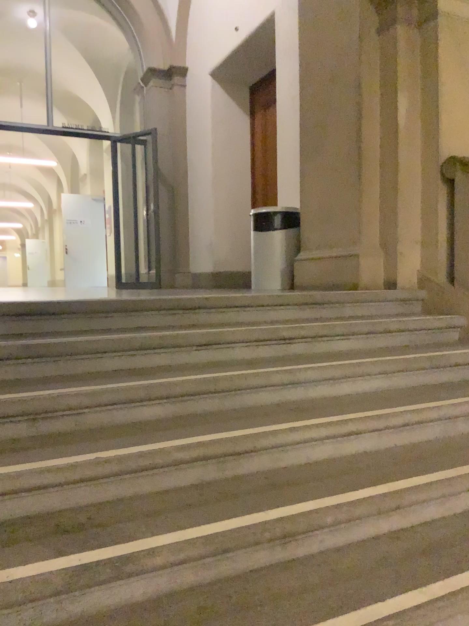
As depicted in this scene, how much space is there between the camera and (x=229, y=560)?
152cm

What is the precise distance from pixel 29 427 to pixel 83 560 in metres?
0.64

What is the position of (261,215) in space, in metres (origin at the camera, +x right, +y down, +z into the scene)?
(0.25, -0.80, 4.57)

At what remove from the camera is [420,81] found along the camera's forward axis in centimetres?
335

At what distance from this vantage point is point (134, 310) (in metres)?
2.64

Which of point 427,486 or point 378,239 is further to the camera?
point 378,239

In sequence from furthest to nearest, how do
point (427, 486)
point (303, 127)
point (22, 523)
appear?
point (303, 127) → point (427, 486) → point (22, 523)

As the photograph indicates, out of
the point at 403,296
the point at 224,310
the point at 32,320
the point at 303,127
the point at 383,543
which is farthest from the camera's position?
the point at 303,127

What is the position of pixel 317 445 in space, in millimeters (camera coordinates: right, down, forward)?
(326, 537, 2006)

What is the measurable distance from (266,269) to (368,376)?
7.24ft

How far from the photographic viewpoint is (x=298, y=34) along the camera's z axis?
4.02 metres

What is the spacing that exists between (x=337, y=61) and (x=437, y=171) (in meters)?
1.12

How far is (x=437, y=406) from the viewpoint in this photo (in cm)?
235

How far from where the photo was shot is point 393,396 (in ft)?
7.79

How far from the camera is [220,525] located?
1.48m

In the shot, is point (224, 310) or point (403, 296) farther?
point (403, 296)

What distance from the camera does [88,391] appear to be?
6.46 ft

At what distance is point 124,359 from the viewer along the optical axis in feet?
7.38

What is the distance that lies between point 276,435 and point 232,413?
0.21 metres

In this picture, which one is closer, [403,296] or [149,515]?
[149,515]

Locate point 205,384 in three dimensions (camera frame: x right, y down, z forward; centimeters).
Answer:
(-12, 33, 221)

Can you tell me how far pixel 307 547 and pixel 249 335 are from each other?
1238mm

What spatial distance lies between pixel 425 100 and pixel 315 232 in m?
1.17
